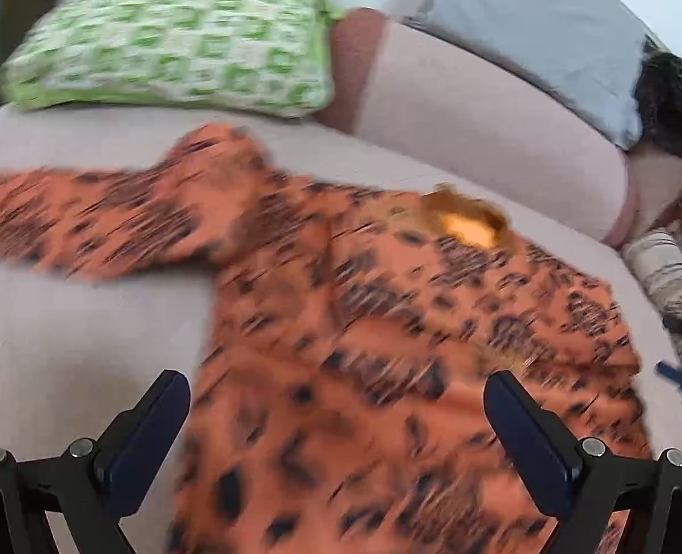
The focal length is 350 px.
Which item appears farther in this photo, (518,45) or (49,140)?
(518,45)

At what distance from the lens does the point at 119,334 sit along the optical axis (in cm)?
18.3

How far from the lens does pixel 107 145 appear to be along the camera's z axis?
0.308 meters

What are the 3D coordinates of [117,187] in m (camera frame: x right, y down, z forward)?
(-0.199, -0.080, 0.257)

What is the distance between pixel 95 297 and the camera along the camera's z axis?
192 millimetres

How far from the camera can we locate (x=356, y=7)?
0.557m

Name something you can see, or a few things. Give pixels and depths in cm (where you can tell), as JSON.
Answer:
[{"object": "pillow", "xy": [178, 37], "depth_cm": 32.2}, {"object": "sofa", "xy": [25, 348]}, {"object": "grey-blue cushion", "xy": [535, 14], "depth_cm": 47.6}]

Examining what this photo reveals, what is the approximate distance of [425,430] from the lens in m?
0.206

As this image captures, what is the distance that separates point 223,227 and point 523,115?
583 mm

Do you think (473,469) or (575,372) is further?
(575,372)

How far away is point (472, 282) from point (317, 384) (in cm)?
19.1

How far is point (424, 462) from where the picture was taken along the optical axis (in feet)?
0.619

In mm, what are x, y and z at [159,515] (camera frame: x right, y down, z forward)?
(-88, 118, 124)

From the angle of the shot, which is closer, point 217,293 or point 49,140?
point 217,293

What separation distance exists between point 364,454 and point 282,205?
215 mm

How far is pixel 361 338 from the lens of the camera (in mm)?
235

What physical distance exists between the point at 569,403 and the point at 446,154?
44.9 centimetres

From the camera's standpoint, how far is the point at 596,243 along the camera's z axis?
24.25 inches
